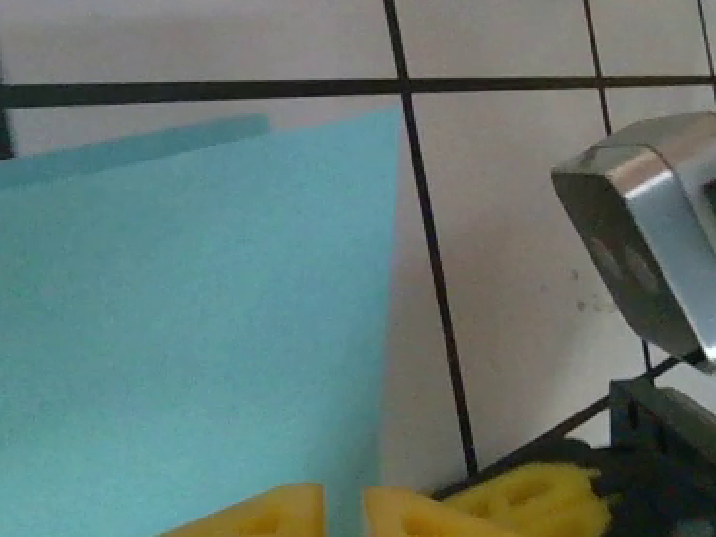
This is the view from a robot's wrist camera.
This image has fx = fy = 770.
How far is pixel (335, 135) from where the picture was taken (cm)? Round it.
17 centimetres

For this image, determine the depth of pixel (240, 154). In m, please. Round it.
0.15 metres

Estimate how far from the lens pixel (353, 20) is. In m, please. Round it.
0.18 metres

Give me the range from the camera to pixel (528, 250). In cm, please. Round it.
22 centimetres

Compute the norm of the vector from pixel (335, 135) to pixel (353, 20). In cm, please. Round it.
3 centimetres

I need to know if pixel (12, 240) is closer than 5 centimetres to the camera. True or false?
false

